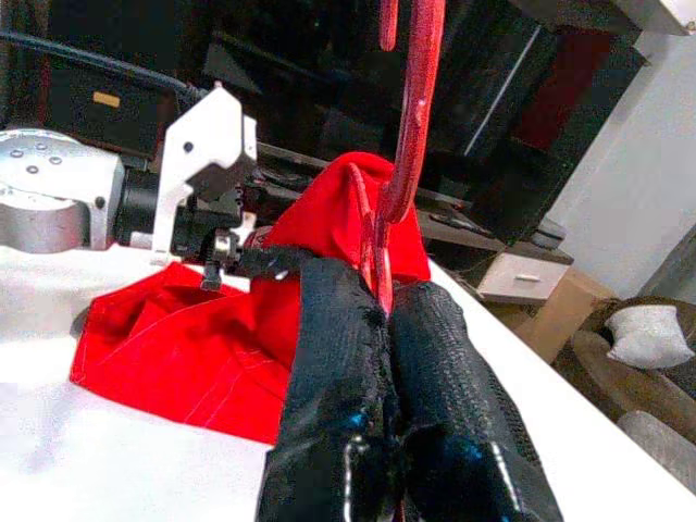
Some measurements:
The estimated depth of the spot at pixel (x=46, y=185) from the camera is 9 in.
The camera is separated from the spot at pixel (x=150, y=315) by 15 in.
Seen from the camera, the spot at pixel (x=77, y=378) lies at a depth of 12 in.
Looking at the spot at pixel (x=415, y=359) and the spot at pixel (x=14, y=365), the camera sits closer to the spot at pixel (x=415, y=359).
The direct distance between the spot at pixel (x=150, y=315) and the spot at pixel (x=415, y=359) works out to 14 in.
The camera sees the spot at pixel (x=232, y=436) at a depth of 13 in.
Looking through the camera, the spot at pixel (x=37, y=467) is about 10 in away.
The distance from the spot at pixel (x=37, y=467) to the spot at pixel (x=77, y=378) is 3 in.
